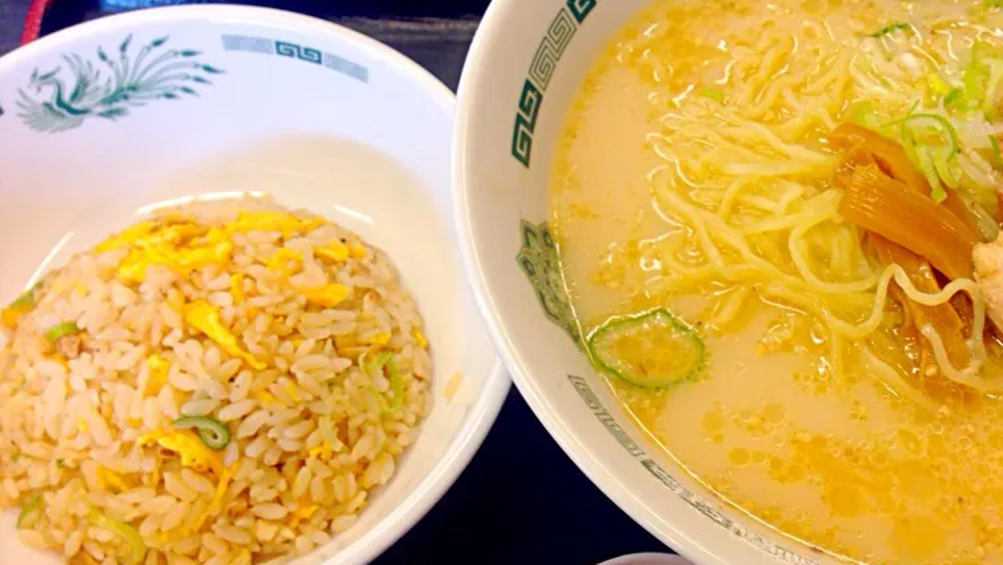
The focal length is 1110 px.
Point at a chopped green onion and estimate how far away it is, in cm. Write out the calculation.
Location: (648, 349)
Endpoints: (586, 344), (705, 353)
Size in the image = sqrt((705 - 586)^2 + (353 - 344)^2) = 119 px
True size ≈ 2.9 cm
Depth = focal length * true size / size in the image = 1110 * 2.9 / 119 = 27.1 cm
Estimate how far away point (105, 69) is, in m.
0.35
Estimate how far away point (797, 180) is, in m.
0.29
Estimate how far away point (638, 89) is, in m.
0.31
